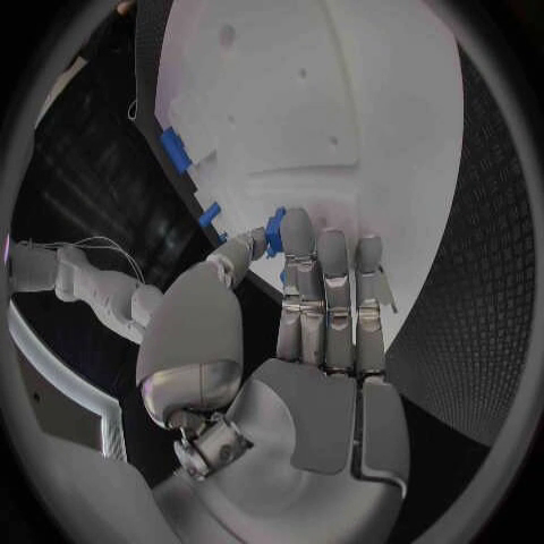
**Seen from the camera, which is farther off, the spot at <315, 143> or the spot at <394, 277>?
A. the spot at <394, 277>
B. the spot at <315, 143>**
A. the spot at <394, 277>

**If I'm looking through this camera, how far away is the spot at <326, 209>?
A. 29 millimeters
B. 16 millimeters
C. 98 millimeters
D. 54 millimeters**
C. 98 millimeters

**Say the depth of the spot at <357, 240>.
A. 96 millimeters
B. 144 millimeters
C. 64 millimeters**
A. 96 millimeters

**the depth at the spot at <313, 127>?
A. 66 millimeters
B. 594 millimeters
C. 286 millimeters
D. 138 millimeters**
A. 66 millimeters

**In the actual world, the spot at <357, 240> is how far from the spot at <394, 277>?
A. 19 millimeters
B. 39 millimeters**
B. 39 millimeters

**How far is it from the spot at <194, 184> over to the spot at <313, 127>?
A. 37 millimeters
B. 158 millimeters
C. 325 millimeters
D. 77 millimeters**
C. 325 millimeters

